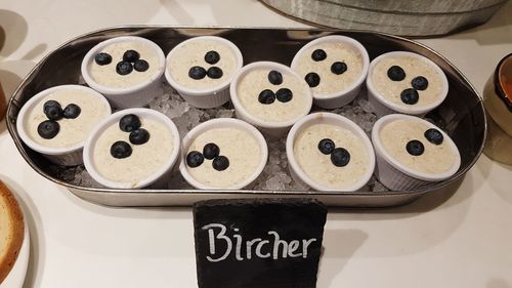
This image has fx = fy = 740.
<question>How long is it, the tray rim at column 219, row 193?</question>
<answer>38.5 cm</answer>
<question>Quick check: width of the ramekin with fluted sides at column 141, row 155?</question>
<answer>7.8 cm</answer>
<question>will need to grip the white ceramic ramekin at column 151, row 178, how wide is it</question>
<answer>7.7 cm</answer>
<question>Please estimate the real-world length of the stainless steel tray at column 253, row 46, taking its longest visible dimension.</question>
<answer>41.0 cm</answer>
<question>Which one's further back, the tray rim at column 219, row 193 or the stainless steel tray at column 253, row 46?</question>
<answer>The stainless steel tray</answer>
